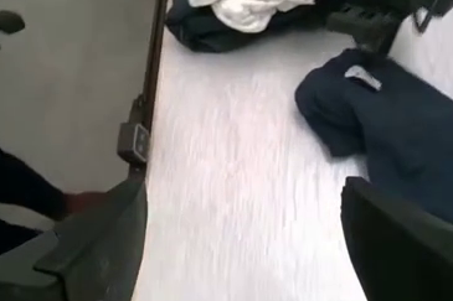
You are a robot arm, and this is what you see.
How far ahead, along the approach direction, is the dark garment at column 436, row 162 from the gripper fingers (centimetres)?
32.7 centimetres
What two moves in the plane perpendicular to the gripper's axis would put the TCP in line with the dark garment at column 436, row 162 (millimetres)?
right: 258 millimetres and down: 146 millimetres
